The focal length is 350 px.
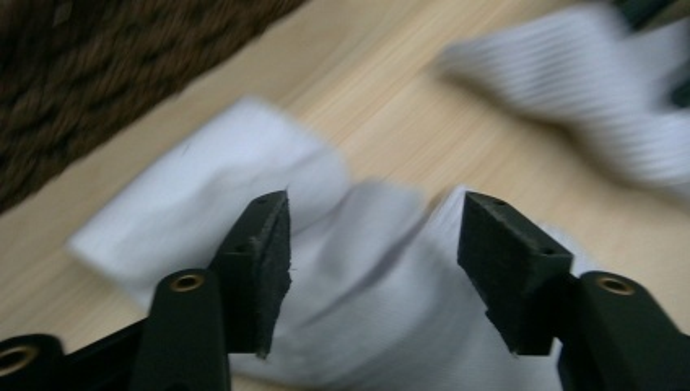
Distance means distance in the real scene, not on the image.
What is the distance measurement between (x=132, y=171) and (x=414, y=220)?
0.11 m

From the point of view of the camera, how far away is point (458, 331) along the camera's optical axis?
9.8 centimetres

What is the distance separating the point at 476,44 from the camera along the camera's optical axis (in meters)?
0.16

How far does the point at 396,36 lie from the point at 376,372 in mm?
162

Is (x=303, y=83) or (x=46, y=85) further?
(x=303, y=83)

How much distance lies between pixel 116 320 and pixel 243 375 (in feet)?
0.15

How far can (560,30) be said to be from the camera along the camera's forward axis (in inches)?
5.70

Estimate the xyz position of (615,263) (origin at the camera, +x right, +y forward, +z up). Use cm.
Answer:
(10.3, 13.3, -2.5)

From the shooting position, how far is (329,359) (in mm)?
94

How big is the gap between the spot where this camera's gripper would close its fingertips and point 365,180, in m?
0.03

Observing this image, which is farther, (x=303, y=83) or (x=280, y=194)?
(x=303, y=83)

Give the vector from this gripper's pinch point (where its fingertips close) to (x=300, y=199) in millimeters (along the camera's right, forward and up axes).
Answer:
(-25, 10, 6)

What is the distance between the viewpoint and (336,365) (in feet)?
0.31

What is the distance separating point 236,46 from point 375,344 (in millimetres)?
149

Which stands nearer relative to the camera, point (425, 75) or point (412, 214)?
point (412, 214)

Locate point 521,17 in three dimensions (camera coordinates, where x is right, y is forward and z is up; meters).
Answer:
(0.101, 0.200, 0.102)

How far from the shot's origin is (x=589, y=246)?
0.444 feet

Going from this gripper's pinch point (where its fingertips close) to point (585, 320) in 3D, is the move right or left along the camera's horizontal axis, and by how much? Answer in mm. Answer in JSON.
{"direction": "right", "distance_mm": 32}

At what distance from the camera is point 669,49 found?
0.527ft

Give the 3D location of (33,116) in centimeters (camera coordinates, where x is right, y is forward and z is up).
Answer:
(-10.6, 11.9, 2.7)

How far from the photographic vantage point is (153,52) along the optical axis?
140 millimetres

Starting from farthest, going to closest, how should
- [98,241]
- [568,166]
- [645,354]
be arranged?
1. [568,166]
2. [98,241]
3. [645,354]

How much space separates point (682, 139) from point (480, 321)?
4.80 inches

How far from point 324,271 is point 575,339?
0.07 metres

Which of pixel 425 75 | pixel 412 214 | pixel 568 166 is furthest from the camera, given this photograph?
pixel 425 75

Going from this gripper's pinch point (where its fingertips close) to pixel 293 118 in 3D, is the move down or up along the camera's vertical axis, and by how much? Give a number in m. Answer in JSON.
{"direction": "up", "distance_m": 0.042}

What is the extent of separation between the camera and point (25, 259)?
0.400ft
